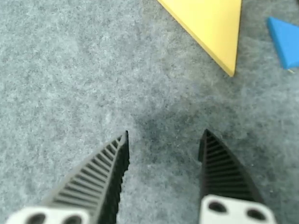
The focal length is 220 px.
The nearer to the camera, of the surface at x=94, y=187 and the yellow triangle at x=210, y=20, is the surface at x=94, y=187.
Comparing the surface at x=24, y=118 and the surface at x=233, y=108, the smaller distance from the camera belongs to the surface at x=233, y=108.
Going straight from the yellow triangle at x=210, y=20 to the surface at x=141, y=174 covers 10.3 centimeters.
